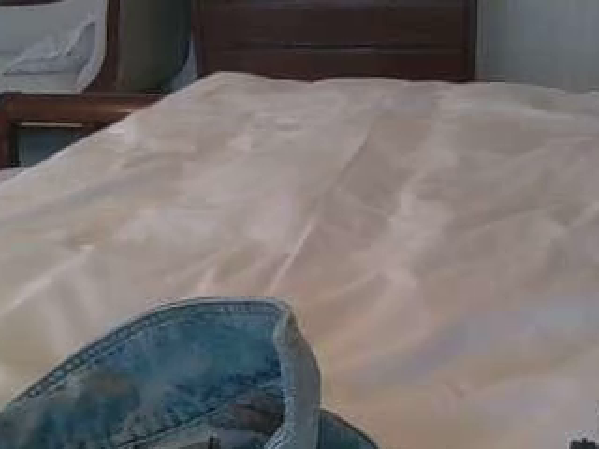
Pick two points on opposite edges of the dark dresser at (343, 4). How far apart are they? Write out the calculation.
Real size ≈ 113.9 cm
Opposite edges: (189, 2), (475, 6)
Apparent size = √((475 - 189)² + (6 - 2)²) = 286 px
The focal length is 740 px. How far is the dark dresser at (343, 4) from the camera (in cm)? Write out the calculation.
Depth = focal length · real size / apparent size = 740 · 113.9 / 286 = 294.7 cm
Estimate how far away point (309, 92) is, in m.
1.37
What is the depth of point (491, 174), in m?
0.95
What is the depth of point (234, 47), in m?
2.99
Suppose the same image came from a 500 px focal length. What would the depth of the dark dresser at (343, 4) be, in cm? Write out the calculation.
Depth = focal length · real size / apparent size = 500 · 113.9 / 286 = 199.1 cm
